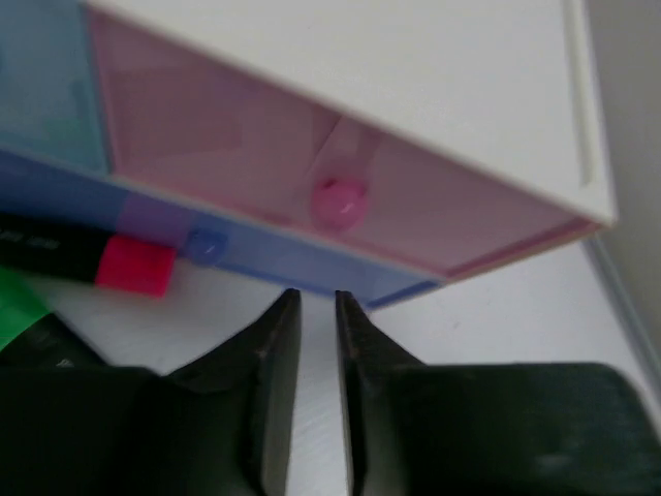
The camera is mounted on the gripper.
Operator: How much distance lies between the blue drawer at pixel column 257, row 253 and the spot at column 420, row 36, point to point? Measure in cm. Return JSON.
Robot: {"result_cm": 12.7}
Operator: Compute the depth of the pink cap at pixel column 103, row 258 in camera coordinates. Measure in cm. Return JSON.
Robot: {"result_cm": 19.7}
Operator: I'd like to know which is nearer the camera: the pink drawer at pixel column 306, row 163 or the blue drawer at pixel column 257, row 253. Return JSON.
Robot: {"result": "pink drawer"}
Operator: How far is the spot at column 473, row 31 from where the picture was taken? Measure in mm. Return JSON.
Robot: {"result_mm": 129}
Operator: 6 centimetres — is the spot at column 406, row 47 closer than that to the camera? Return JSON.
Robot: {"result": false}
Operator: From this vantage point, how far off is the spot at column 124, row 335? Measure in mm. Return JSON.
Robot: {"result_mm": 204}
